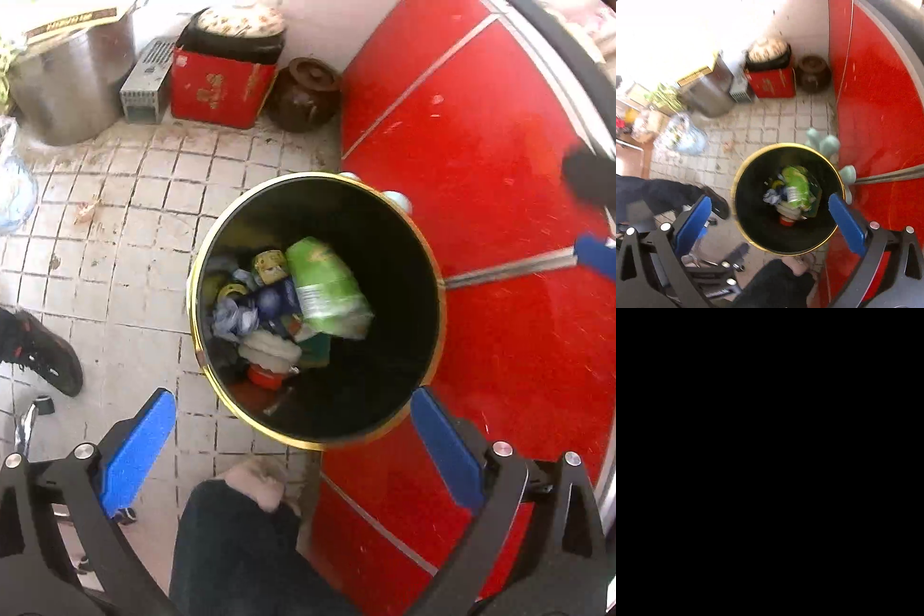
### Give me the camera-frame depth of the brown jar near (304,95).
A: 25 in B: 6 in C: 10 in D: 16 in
A

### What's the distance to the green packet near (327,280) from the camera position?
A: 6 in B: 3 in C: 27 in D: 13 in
D

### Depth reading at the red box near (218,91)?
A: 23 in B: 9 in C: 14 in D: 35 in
A

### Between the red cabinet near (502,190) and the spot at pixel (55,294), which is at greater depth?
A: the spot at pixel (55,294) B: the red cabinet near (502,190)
A

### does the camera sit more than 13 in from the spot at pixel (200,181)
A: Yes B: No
A

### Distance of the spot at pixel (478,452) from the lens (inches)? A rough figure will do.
3 in.

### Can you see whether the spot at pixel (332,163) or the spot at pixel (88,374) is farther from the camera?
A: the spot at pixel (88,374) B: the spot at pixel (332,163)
B

